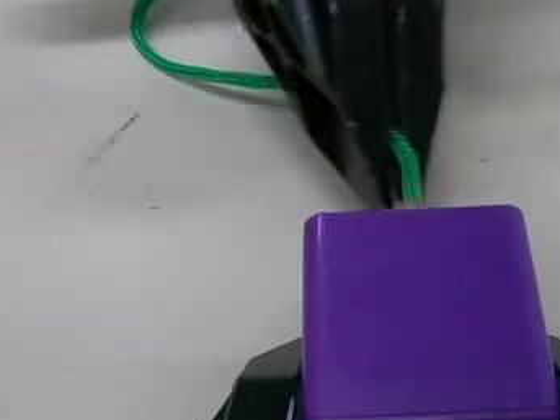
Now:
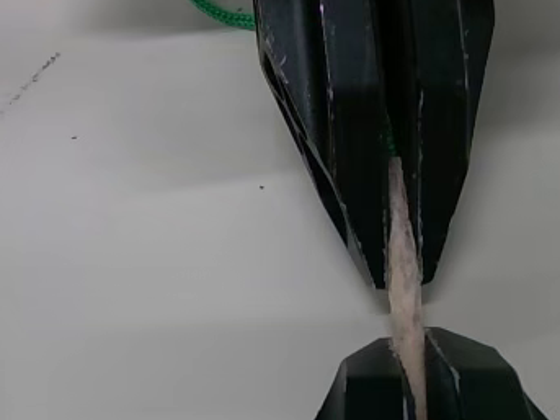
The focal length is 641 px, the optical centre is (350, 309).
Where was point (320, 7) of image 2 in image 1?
moved
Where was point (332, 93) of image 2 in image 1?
moved
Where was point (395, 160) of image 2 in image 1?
moved
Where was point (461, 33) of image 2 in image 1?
moved
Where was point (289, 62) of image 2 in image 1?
moved
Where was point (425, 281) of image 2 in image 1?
moved
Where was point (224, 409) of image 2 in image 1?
out of view
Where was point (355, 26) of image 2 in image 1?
moved
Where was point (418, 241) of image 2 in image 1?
moved
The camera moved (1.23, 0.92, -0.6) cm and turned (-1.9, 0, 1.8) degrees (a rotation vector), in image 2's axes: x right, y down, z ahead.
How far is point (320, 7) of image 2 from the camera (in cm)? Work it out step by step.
Same point in image 1: it moved, so can't triangulate
Depth by eye ≈ 8.6 cm
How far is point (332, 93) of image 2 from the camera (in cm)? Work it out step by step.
Same point in image 1: it moved, so can't triangulate
Depth by eye ≈ 8.5 cm
